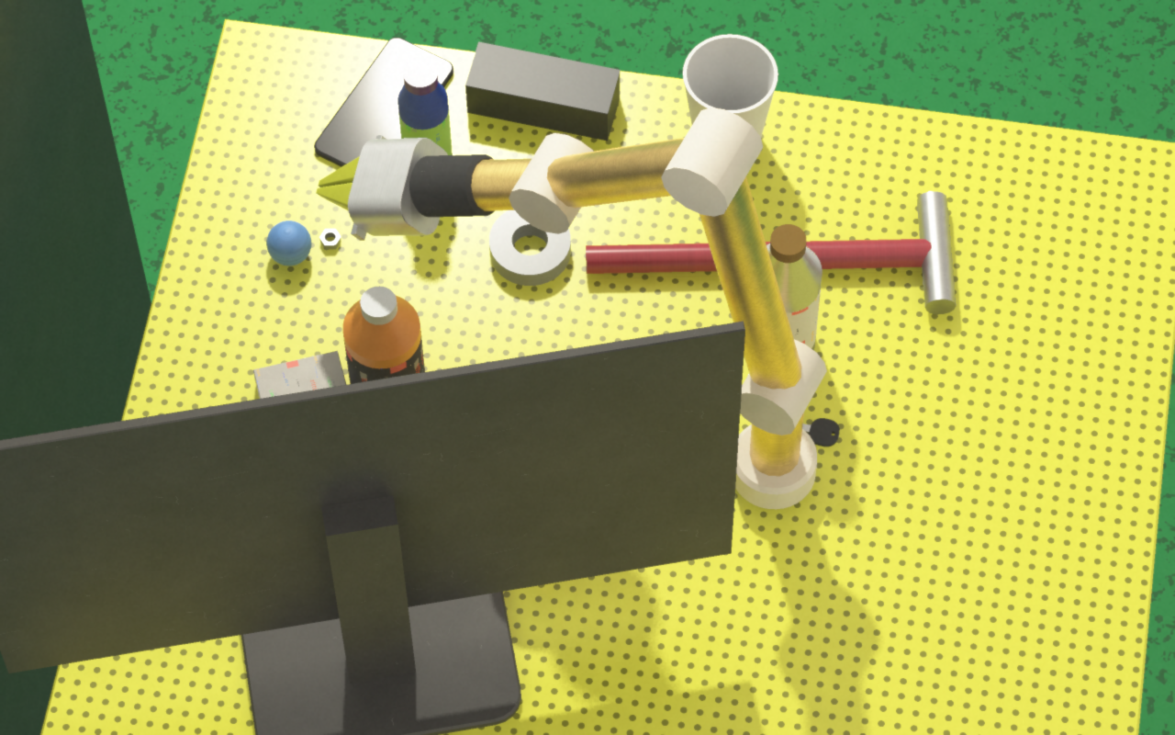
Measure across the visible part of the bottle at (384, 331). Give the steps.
Real size ≈ 6.4 cm
Opposite edges: (343, 337), (419, 327)
Size in the image = √((419 - 343)² + (337 - 327)²) = 77 px
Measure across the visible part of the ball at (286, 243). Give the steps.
Real size ≈ 3.9 cm
Opposite edges: (266, 243), (311, 243)
Size in the image = 311 - 266 = 45 px
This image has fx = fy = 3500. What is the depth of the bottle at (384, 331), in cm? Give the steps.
Distance = focal length · real size / size in the image = 3500 · 6.4 / 77 = 290.9 cm
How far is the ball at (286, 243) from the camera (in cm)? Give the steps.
Distance = focal length · real size / size in the image = 3500 · 3.9 / 45 = 303.3 cm
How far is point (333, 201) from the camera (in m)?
2.935
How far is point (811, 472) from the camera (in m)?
2.942
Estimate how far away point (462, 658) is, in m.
2.885
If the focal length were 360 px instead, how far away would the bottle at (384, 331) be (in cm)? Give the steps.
Distance = focal length · real size / size in the image = 360 · 6.4 / 77 = 29.9 cm
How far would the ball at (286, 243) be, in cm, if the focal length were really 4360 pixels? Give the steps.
Distance = focal length · real size / size in the image = 4360 · 3.9 / 45 = 377.9 cm
